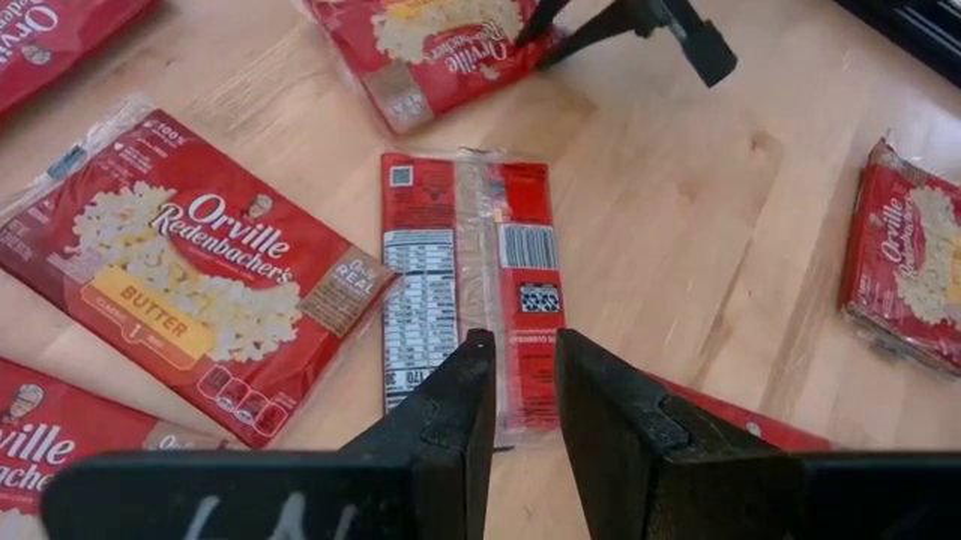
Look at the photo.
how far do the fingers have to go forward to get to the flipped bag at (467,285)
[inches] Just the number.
6
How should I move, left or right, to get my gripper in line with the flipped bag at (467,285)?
left
